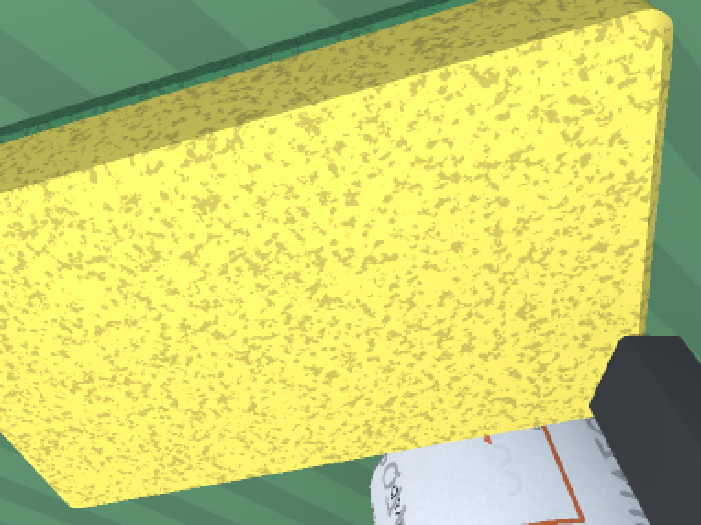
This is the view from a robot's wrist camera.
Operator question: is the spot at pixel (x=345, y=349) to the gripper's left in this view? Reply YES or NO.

NO.

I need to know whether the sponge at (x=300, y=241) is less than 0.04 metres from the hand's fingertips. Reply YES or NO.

YES.

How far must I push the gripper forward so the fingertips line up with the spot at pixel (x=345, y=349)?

0.008 metres.

